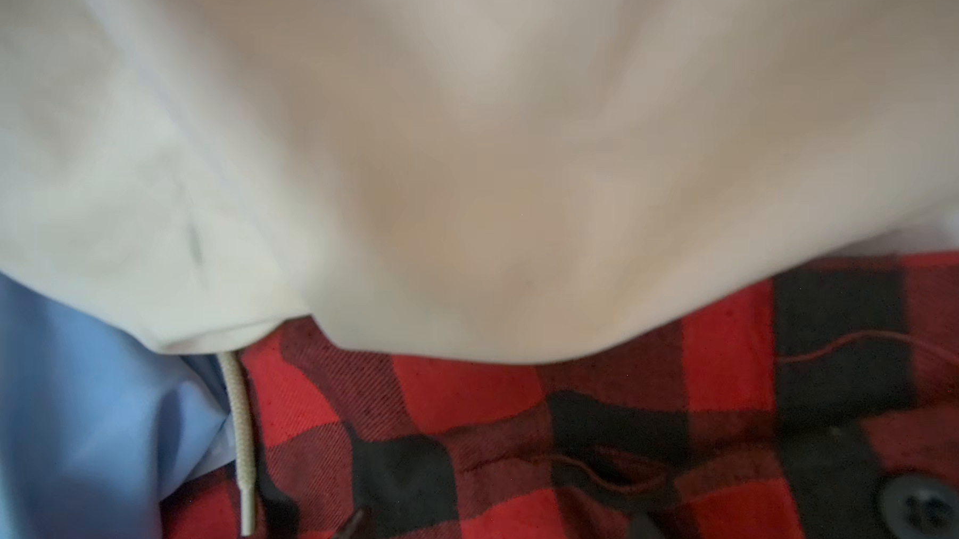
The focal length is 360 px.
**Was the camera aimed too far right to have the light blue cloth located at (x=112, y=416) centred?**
Yes.

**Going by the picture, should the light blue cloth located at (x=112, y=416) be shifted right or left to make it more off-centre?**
Left.

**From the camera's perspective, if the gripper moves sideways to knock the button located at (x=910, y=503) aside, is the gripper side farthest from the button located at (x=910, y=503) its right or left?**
Left.

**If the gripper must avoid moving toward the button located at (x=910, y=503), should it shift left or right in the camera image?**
Left.

